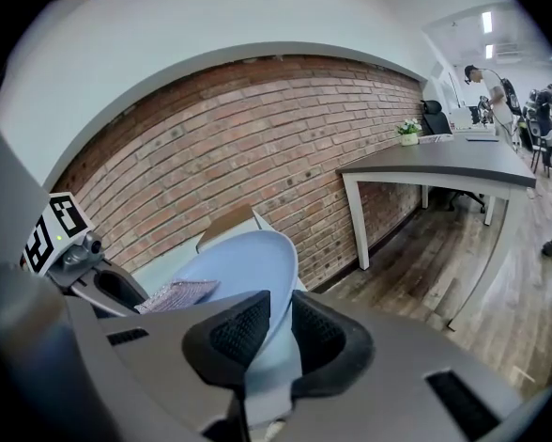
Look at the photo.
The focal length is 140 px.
The camera is separated from pixel (392, 245) by 103 cm.
From the viewpoint of this photo, pixel (388, 183) is 95 cm away.
In camera coordinates, pixel (227, 160) has a depth of 60 cm.
The estimated depth of pixel (315, 176) from the camera is 75 cm.
